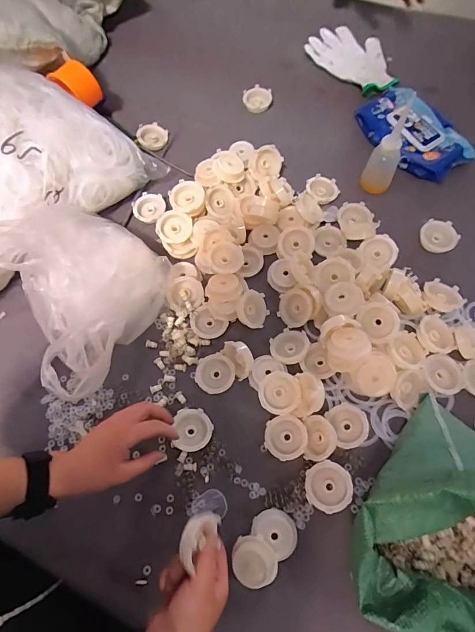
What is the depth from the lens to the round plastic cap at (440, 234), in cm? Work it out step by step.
Opposite edges: (419, 236), (460, 236)
Real size across the line of sight ~ 6.5 cm
Apparent size = 460 - 419 = 41 px
Focal length ~ 360 px
Depth = focal length * real size / apparent size = 360 * 6.5 / 41 = 57.1 cm
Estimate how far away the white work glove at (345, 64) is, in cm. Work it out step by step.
Opposite edges: (311, 36), (392, 85)
Real size across the line of sight ~ 19.0 cm
Apparent size = sqrt((392 - 311)**2 + (85 - 36)**2) = 95 px
Depth = focal length * real size / apparent size = 360 * 19.0 / 95 = 72.0 cm
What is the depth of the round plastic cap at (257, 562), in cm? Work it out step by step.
Opposite edges: (253, 535), (253, 589)
Real size across the line of sight ~ 6.3 cm
Apparent size = 589 - 535 = 54 px
Depth = focal length * real size / apparent size = 360 * 6.3 / 54 = 42.0 cm
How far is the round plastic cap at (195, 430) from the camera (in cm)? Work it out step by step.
Opposite edges: (192, 408), (192, 452)
Real size across the line of sight ~ 5.8 cm
Apparent size = 452 - 408 = 44 px
Depth = focal length * real size / apparent size = 360 * 5.8 / 44 = 47.5 cm
